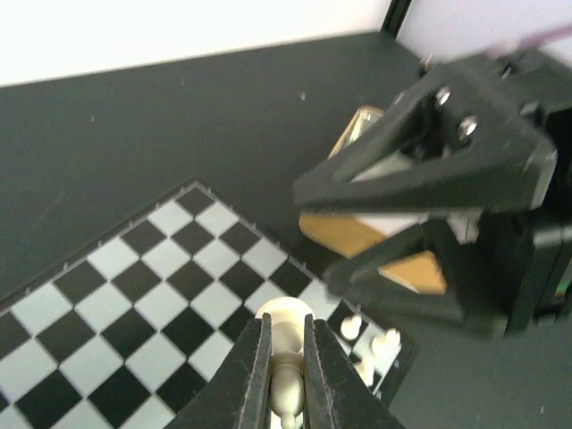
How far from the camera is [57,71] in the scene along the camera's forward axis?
1.579ft

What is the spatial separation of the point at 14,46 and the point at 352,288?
52.2 centimetres

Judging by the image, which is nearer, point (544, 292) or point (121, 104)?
point (544, 292)

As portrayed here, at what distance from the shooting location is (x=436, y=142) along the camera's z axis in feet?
0.459

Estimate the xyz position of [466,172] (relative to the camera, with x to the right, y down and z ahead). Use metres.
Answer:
(0.051, -0.013, 0.100)

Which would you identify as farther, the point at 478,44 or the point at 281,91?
the point at 478,44

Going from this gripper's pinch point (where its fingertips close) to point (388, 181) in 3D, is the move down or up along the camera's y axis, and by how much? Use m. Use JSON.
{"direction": "up", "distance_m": 0.045}

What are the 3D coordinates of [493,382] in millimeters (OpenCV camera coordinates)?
(187, 149, 313)

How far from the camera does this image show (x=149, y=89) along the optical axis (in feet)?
1.569

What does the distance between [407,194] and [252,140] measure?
1.180 ft

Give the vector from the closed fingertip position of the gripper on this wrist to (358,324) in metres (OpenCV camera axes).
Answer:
(0.059, 0.057, 0.196)

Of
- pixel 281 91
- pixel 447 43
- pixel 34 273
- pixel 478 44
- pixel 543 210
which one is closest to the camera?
pixel 543 210

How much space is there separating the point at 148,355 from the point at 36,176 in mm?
236

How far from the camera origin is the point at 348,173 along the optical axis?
0.136 metres

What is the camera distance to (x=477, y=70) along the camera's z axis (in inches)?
4.87

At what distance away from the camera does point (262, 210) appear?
15.11 inches

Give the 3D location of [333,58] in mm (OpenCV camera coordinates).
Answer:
(83, -281, 619)

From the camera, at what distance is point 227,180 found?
40.1 centimetres

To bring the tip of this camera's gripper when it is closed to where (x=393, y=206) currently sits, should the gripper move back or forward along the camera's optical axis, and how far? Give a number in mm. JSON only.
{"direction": "forward", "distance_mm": 20}

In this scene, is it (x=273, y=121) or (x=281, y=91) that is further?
(x=281, y=91)

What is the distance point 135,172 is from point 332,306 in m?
0.255

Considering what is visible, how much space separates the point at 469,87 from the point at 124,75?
0.495 meters

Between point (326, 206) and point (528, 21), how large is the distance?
66.3cm

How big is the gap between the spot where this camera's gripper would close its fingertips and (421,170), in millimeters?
66

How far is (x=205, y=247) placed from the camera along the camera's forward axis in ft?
1.074

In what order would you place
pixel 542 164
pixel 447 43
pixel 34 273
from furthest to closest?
1. pixel 447 43
2. pixel 34 273
3. pixel 542 164

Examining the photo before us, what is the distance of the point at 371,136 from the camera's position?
5.37 inches
